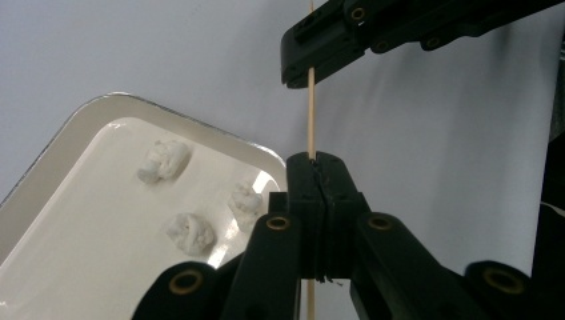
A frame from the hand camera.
Prompt: Range to the point at (471, 82) (centimeters)? Digits only.
Response: 19.8

Prompt: Where in the image do you see the tray, and how far from the camera (in centimeters)?
Response: (81, 134), 18.4 centimetres

Prompt: Depth estimate for the point at (68, 15), please. Give it in centimeters. Digits only.
Response: 23.4

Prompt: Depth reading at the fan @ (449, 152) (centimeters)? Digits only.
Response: No fan in this image

